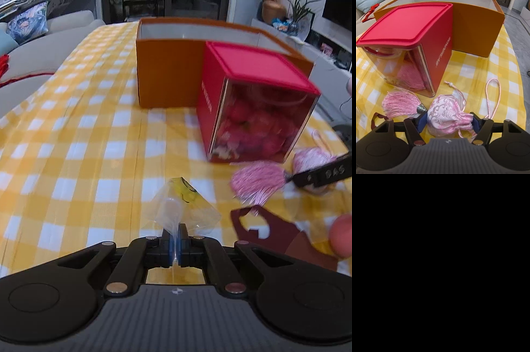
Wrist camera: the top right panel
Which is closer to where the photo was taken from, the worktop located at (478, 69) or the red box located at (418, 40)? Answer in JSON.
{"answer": "red box"}
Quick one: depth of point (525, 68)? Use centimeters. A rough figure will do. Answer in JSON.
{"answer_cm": 66}
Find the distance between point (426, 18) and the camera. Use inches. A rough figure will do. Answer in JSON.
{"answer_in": 4}
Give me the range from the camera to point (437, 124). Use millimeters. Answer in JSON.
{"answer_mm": 122}
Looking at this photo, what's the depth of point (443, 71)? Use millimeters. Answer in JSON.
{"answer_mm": 179}
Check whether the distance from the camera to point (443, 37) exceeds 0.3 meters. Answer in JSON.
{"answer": false}
